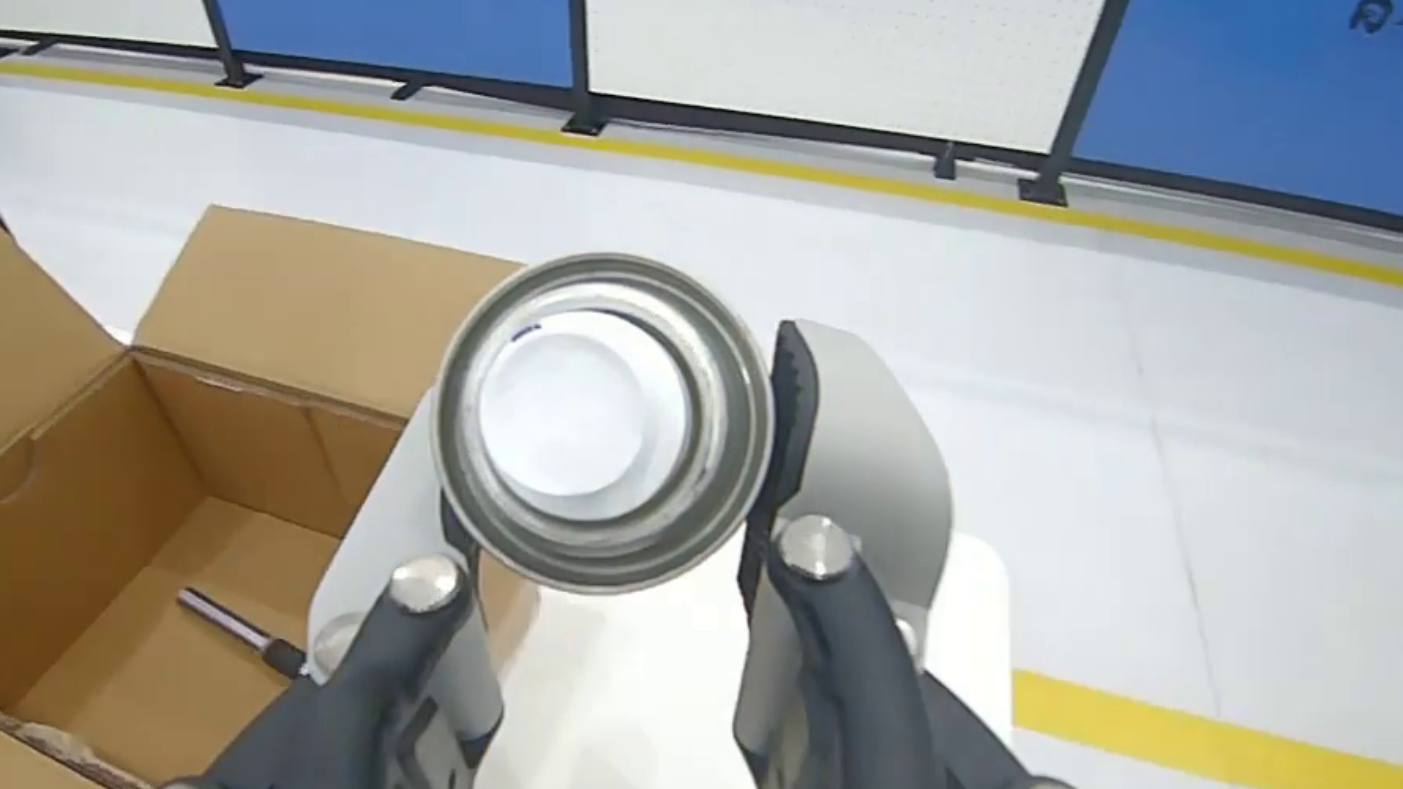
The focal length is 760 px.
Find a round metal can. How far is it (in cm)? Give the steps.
Location: (600, 395)
Endpoints: (434, 423), (772, 423)
Size in the image = 772 − 434 = 338 px
Real size ≈ 4.2 cm
Distance from the camera = focal length × real size / size in the image = 760 × 4.2 / 338 = 9.4 cm
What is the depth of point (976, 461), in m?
1.456
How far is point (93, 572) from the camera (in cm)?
52.5
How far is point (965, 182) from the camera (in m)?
2.255
